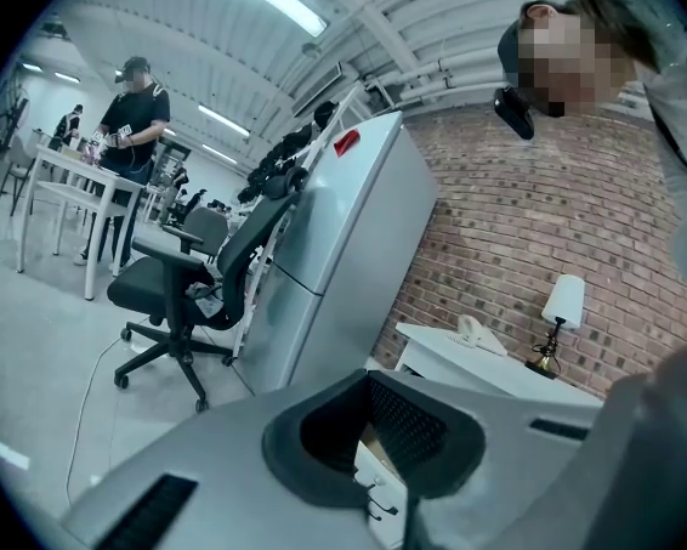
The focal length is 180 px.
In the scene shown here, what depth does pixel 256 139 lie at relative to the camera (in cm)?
352.7

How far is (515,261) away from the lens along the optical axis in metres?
0.639

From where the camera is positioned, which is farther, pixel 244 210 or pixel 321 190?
pixel 244 210

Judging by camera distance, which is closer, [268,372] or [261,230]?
[261,230]

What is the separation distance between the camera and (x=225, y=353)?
0.926 metres

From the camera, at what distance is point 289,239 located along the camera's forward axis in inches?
35.67

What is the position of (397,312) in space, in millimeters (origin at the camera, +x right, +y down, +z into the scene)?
(315, 221, 1025)

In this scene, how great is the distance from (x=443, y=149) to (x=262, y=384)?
6.095ft

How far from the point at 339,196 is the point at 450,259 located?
0.662 meters

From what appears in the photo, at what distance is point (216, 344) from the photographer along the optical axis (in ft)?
3.440

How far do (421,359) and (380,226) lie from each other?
54.9 cm

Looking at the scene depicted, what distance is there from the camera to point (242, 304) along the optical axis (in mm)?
803

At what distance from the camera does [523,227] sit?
0.633 meters

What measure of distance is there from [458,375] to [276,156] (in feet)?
7.376

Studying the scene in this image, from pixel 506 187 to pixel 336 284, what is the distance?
105.1 centimetres

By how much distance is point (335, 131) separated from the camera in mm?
1023

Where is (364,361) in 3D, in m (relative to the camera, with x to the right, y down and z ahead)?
(0.117, 0.502, 0.992)

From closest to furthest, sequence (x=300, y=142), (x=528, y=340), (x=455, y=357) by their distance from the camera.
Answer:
(x=455, y=357), (x=528, y=340), (x=300, y=142)

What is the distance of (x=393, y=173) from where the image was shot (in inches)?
27.48

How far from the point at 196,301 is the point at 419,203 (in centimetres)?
108.4

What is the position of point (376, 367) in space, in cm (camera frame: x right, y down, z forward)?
(18.8, 54.1, 98.1)

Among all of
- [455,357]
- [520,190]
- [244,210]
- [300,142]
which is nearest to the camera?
[455,357]

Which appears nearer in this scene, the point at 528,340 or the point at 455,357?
the point at 455,357
